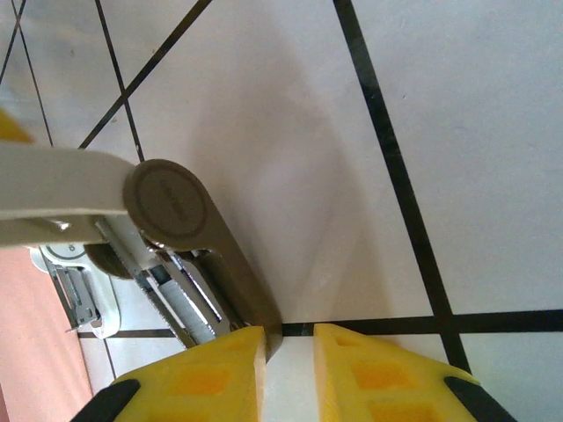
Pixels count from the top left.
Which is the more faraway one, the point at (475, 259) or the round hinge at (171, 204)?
the round hinge at (171, 204)
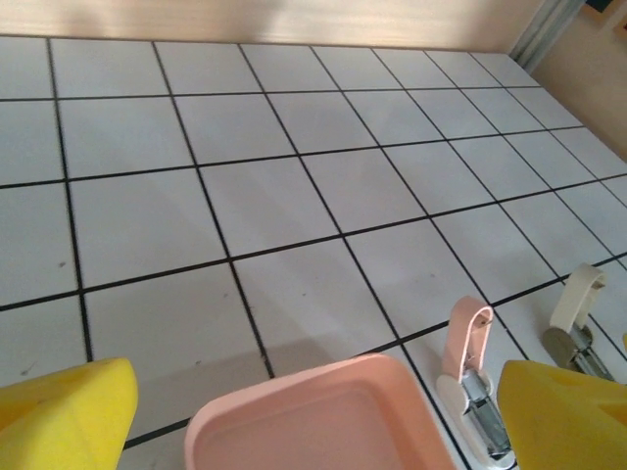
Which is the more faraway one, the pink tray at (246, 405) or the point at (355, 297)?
the point at (355, 297)
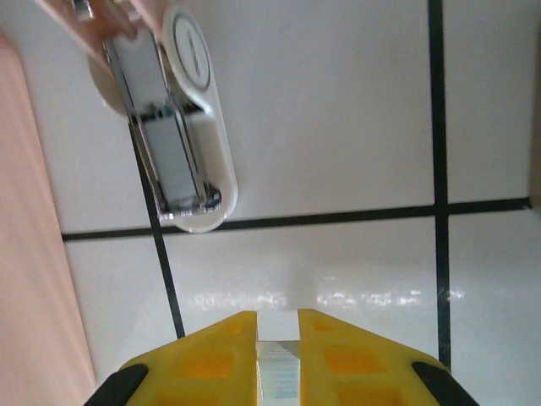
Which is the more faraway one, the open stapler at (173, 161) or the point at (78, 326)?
the point at (78, 326)
